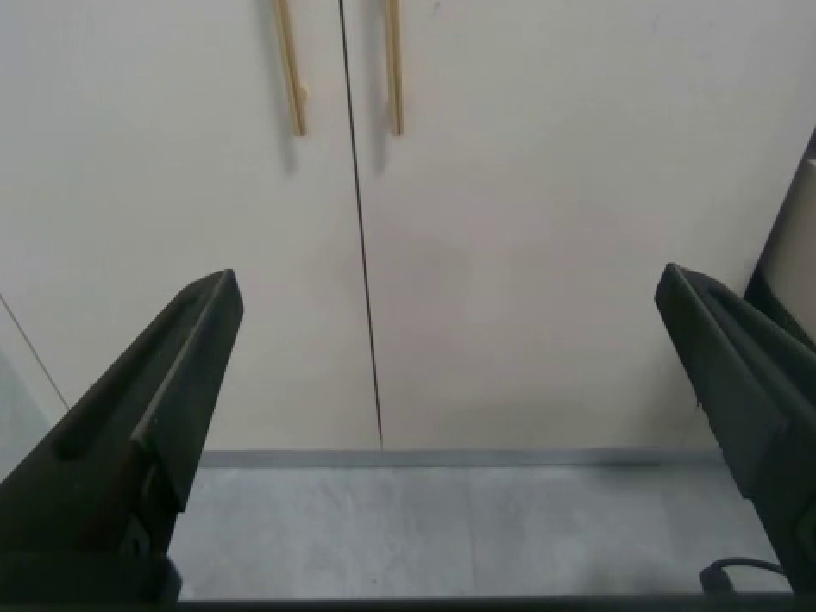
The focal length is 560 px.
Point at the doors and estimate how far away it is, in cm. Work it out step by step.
Pixel: (551, 250)
Opposite edges: (364, 220), (772, 220)
Span in the image = 772 - 364 = 408 px
Actual span ≈ 40.0 cm
Distance from the camera = focal length × actual span / span in the image = 560 × 40.0 / 408 = 54.9 cm
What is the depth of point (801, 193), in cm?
54.1
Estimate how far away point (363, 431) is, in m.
0.74
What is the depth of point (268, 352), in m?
0.65
